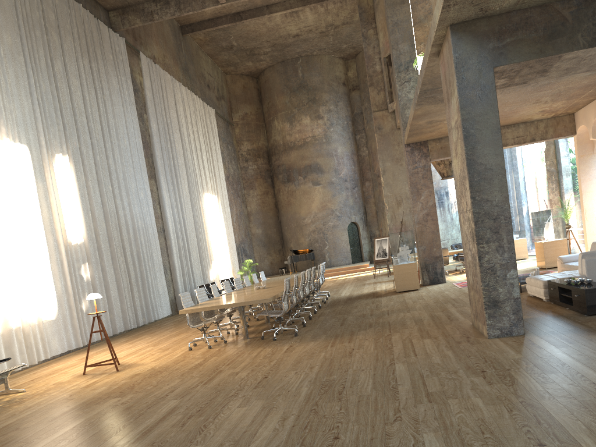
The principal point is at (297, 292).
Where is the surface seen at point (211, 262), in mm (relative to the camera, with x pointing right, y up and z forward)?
(-3503, 1211, 20733)

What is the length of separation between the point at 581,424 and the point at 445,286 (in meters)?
9.97

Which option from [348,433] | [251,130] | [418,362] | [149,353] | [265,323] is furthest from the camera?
[251,130]

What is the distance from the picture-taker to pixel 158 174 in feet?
55.6

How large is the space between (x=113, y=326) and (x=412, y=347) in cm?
872

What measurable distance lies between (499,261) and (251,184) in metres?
23.5

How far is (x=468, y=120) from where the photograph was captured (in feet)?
20.4

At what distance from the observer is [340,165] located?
90.8 feet

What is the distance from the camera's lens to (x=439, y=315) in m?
8.80

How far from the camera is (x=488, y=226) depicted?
6.30 metres

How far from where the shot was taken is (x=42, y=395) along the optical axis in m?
7.14

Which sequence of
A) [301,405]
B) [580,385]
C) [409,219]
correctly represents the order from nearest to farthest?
[580,385]
[301,405]
[409,219]

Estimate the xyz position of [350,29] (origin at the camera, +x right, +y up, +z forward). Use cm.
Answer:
(252, 1260, 2449)

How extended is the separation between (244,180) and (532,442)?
2647 cm

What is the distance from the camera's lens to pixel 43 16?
38.5 ft

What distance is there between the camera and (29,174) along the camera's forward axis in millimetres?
10462

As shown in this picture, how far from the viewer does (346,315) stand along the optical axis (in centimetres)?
1049

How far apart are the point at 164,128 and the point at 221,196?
5.86 meters

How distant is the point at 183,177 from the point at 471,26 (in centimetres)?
1435

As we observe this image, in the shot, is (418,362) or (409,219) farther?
(409,219)

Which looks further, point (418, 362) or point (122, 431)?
point (418, 362)

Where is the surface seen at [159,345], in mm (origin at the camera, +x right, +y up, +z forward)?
(-2789, -1065, 10319)

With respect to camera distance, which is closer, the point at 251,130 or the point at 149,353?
the point at 149,353
